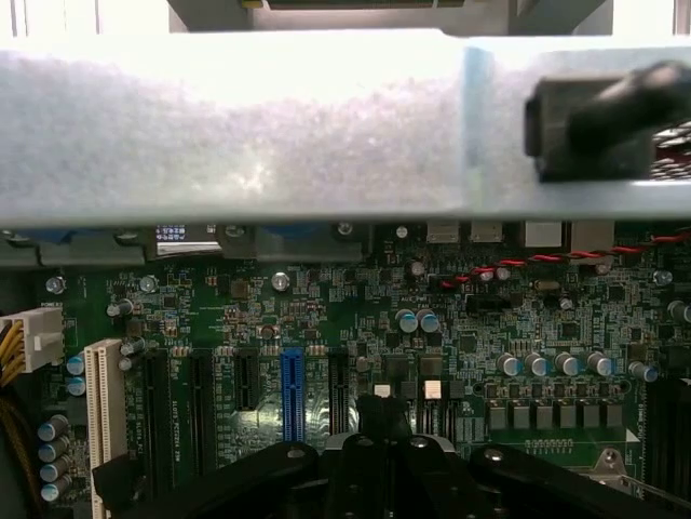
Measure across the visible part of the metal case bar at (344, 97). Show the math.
Actual size ≈ 1.6 cm
Edges: (344, 30), (346, 218)
Size in the image = √((346 − 344)² + (218 − 30)²) = 188 px
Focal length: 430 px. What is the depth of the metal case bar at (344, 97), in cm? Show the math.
Distance = focal length × actual size / size in the image = 430 × 1.6 / 188 = 3.7 cm
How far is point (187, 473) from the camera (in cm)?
19.5
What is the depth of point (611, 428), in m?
0.195
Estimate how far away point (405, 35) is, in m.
0.037
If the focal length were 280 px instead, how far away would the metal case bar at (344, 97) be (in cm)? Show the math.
Distance = focal length × actual size / size in the image = 280 × 1.6 / 188 = 2.4 cm
